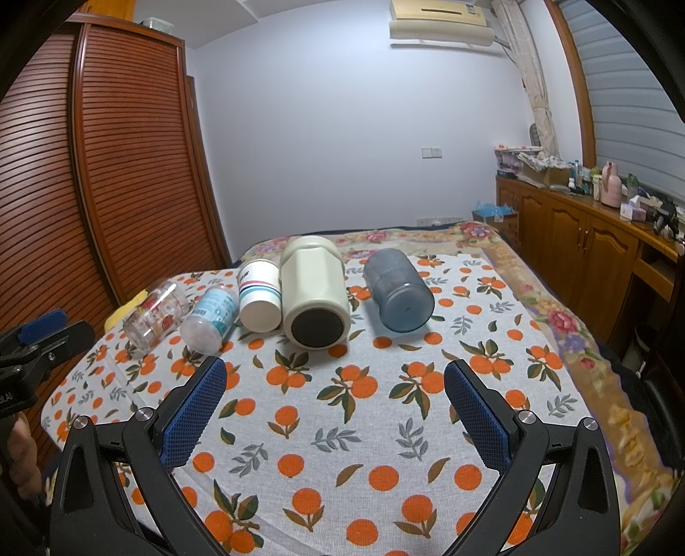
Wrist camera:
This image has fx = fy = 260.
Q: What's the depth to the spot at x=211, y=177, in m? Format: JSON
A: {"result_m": 2.13}
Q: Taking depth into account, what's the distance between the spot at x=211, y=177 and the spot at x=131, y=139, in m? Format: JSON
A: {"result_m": 1.52}
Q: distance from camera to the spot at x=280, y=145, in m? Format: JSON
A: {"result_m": 1.96}
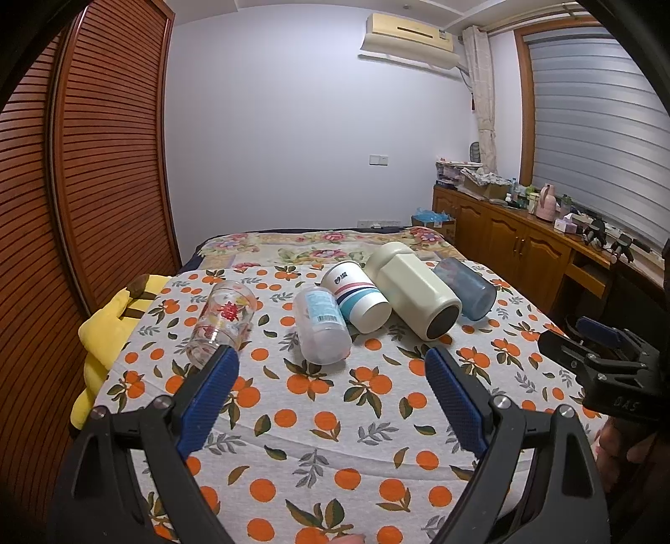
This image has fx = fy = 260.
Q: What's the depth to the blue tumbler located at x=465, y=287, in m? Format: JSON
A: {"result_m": 0.34}
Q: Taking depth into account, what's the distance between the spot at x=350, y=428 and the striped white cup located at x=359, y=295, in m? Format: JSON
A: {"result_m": 0.16}
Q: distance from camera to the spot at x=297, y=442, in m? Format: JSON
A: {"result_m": 0.19}
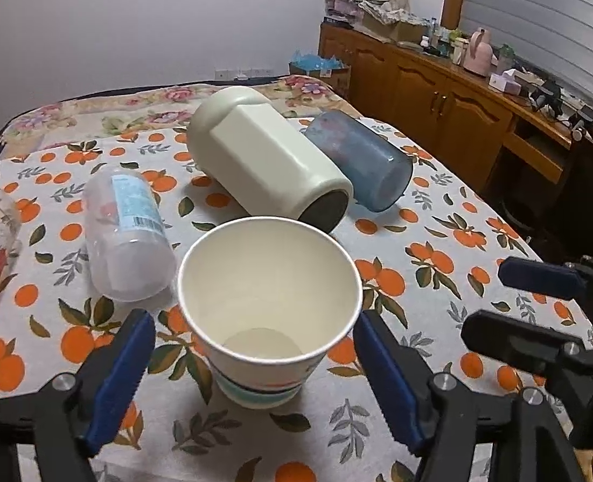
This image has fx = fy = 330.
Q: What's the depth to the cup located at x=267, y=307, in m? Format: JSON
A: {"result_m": 0.17}
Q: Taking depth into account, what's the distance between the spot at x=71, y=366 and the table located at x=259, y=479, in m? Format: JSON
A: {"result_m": 0.12}
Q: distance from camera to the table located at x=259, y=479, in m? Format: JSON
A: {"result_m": 0.13}
